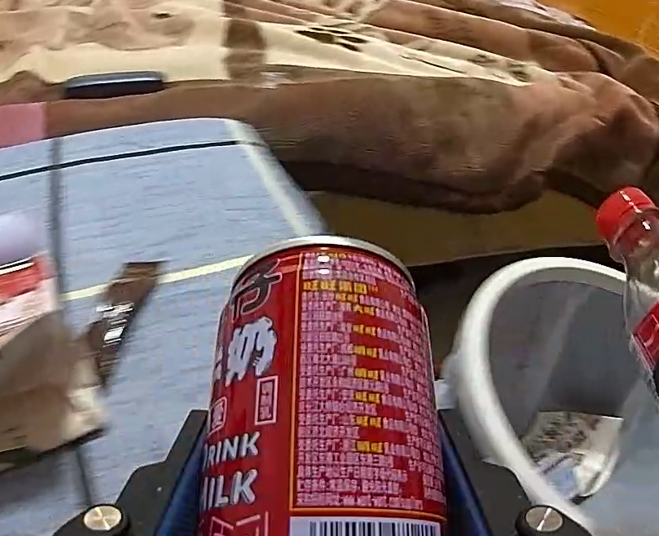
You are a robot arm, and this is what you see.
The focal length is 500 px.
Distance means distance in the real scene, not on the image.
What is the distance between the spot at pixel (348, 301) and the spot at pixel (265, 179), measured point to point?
11.1 in
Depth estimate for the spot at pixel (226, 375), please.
3.8 in
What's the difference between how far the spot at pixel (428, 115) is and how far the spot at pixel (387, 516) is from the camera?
22.9 in
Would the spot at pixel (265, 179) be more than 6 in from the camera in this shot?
yes
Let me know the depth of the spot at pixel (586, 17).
53.5 in
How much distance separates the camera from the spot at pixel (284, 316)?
3.8 in
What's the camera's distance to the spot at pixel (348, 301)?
3.9 in
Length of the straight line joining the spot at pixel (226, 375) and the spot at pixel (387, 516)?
1.6 in
